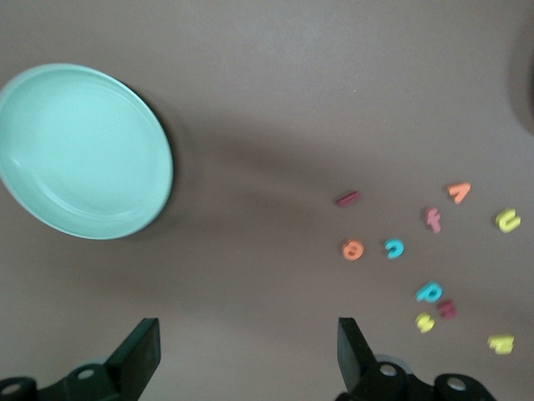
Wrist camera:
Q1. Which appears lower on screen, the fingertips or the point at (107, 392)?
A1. the point at (107, 392)

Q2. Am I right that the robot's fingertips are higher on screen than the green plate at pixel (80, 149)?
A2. no

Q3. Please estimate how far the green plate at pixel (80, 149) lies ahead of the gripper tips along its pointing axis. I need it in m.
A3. 0.22

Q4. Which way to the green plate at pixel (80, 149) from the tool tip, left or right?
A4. left

